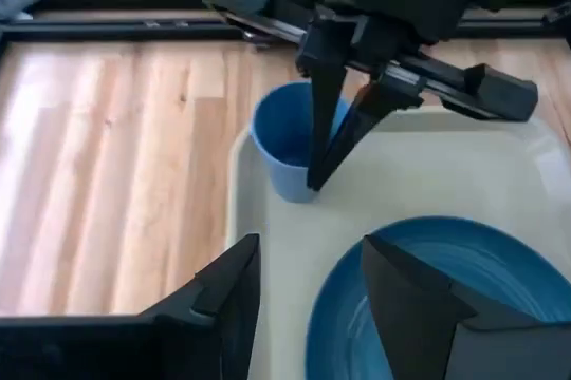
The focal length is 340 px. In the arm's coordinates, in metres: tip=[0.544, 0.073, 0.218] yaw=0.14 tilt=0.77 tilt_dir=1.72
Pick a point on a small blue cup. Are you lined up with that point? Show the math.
Small blue cup: at (286, 143)
Going straight down, the gripper lands at: (303, 313)
Error right in the picture: about -0.016 m
Error up in the picture: about 0.147 m
Picture right, in the arm's axes = (cos(yaw), sin(yaw)) = (cos(0.14), sin(0.14)) = (0.990, 0.140)
Picture up, in the arm's axes = (-sin(yaw), cos(yaw)) = (-0.140, 0.990)
Move = error right * picture right + error up * picture up = -0.016 * (0.990, 0.140) + 0.147 * (-0.140, 0.990) = (-0.036, 0.143) m
Goal = tip + move = (0.544, 0.073) + (-0.036, 0.143) = (0.508, 0.216) m
Length of the move = sqrt((-0.036)^2 + 0.143^2) = 0.147 m
Lined up (within 0.02 m)? 0.147 >= 0.02, so no
